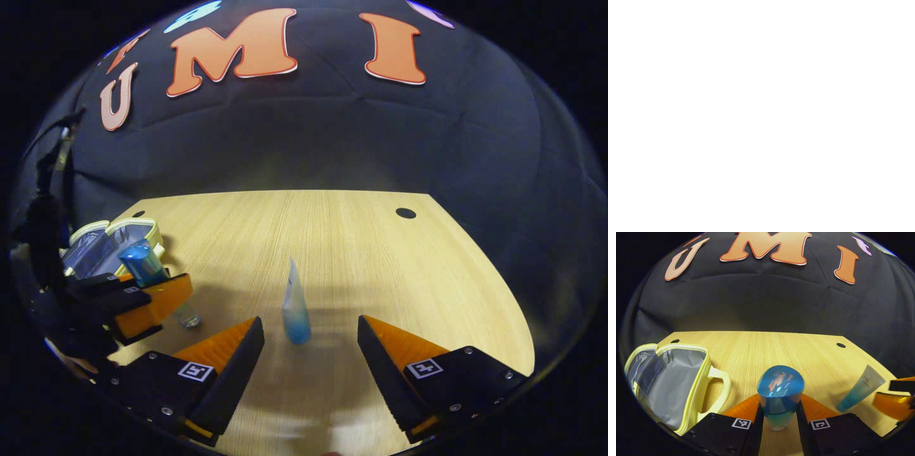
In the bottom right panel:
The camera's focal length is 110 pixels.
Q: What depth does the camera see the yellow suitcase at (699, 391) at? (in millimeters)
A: 166 mm
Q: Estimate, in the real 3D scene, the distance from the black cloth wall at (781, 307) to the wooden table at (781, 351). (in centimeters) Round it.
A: 24 cm
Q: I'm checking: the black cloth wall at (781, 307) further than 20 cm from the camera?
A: yes
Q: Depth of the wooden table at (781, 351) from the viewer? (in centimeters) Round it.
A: 41 cm
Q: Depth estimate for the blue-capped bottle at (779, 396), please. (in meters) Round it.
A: 0.08 m
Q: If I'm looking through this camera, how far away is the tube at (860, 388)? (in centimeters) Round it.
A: 12 cm
